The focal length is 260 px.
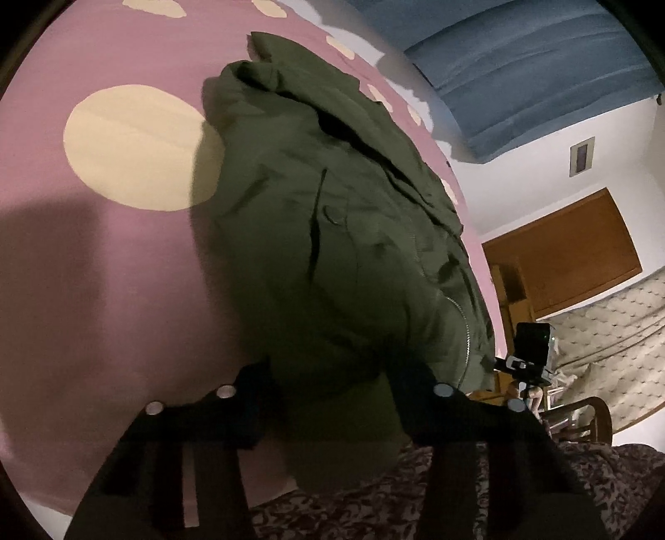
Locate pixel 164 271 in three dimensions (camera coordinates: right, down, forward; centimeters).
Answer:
(-7.7, -0.3, 9.7)

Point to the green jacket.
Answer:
(341, 233)

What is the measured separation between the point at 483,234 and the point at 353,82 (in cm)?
235.2

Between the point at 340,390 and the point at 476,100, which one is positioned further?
the point at 476,100

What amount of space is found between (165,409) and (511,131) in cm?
153.1

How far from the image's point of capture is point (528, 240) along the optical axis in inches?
72.31

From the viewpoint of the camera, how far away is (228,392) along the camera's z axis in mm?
75

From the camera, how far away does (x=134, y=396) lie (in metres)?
0.066

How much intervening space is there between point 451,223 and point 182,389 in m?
0.466

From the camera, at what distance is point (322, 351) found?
0.121 metres

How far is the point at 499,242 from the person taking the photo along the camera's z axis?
2077mm

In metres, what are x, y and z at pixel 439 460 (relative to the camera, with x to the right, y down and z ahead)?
(0.026, 0.046, 0.048)

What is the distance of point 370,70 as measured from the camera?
1.868 ft

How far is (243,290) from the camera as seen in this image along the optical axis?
0.118 m

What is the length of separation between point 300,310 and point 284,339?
0.053 ft

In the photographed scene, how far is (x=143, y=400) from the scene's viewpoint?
0.224ft

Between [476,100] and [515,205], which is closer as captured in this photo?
[476,100]

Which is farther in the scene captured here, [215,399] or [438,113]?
[438,113]

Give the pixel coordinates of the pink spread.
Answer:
(104, 258)
